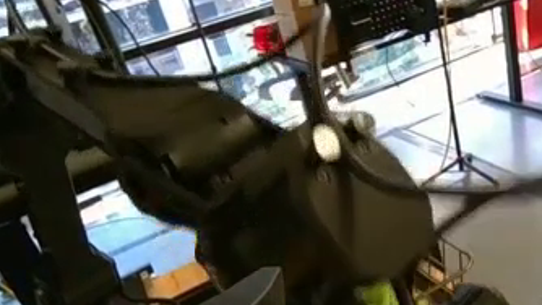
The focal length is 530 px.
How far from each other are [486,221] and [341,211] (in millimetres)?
2251

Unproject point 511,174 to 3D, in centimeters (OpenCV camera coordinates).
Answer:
(122.6, 10.5, 253.2)

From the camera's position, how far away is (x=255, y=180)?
263 millimetres

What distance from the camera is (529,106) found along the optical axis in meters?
3.14

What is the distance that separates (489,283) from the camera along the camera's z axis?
6.130ft

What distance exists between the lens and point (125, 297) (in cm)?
77.3

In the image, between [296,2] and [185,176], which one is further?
[296,2]

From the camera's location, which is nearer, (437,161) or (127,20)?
(437,161)

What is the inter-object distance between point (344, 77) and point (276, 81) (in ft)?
1.54

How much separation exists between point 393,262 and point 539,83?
12.429ft

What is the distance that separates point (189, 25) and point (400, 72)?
1.49 metres

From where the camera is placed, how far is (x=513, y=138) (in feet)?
9.52

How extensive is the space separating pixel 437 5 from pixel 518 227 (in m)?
1.20

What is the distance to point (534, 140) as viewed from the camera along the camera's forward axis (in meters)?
2.80

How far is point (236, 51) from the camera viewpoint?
3.77m

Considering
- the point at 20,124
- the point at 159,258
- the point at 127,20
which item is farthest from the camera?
the point at 127,20

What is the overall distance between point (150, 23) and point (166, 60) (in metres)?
0.24

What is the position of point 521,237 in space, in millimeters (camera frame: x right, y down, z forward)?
(1049, 354, 2056)

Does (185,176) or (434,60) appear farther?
(434,60)

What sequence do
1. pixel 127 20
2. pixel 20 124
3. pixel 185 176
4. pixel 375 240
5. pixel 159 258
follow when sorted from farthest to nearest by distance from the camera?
1. pixel 127 20
2. pixel 159 258
3. pixel 20 124
4. pixel 185 176
5. pixel 375 240

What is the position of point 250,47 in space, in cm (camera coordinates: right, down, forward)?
(-12.0, -71.0, 377.6)

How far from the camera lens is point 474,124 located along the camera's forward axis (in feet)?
10.74

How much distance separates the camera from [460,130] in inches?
127.63
